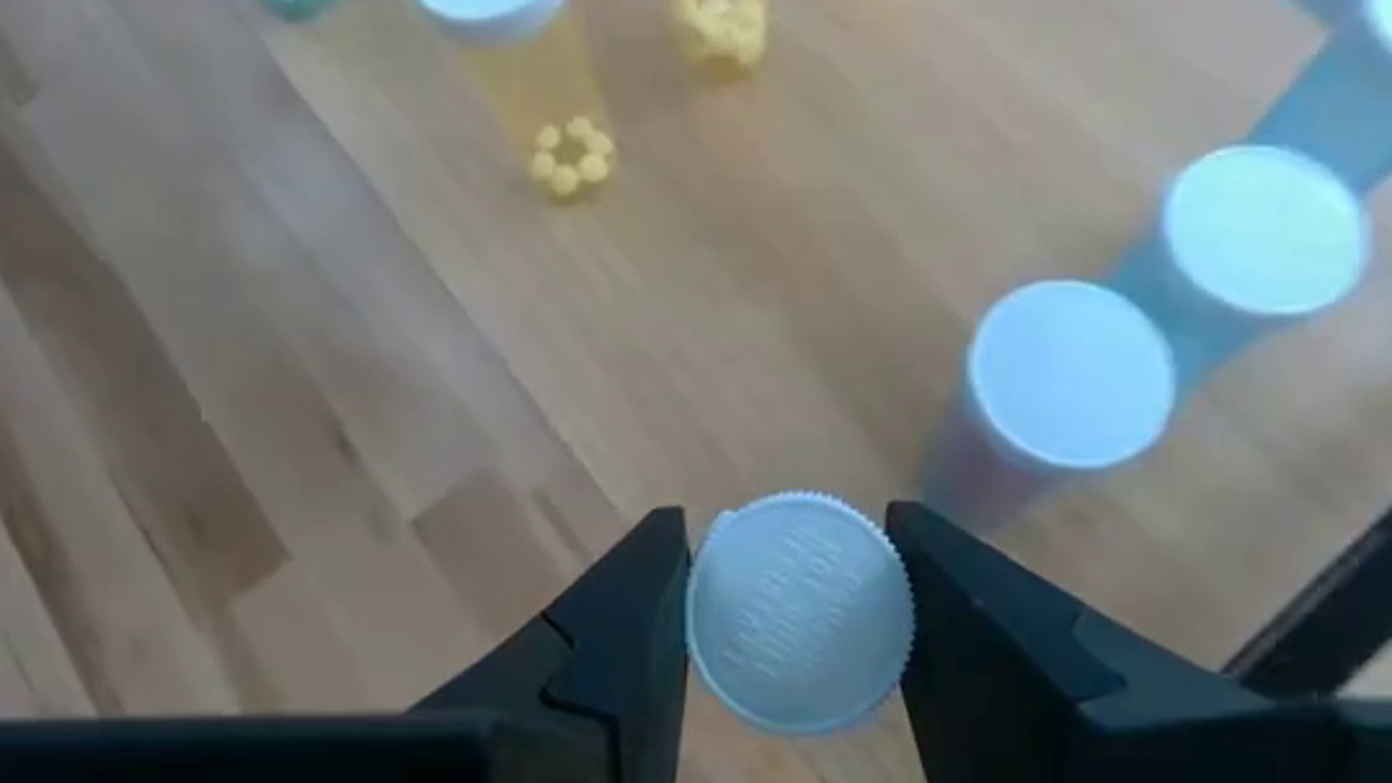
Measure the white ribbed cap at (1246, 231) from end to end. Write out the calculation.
Physical size ≈ 2.7 cm
Edges: (1163, 231), (1367, 231)
Apparent size = 1367 - 1163 = 204 px
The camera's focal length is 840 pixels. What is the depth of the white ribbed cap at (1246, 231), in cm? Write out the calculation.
Depth = focal length * physical size / apparent size = 840 * 2.7 / 204 = 11.1 cm
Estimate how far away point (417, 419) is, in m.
0.339
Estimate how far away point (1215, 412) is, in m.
0.168
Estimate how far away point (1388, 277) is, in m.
0.174
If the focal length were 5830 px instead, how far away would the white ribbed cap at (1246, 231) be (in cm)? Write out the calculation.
Depth = focal length * physical size / apparent size = 5830 * 2.7 / 204 = 77.2 cm
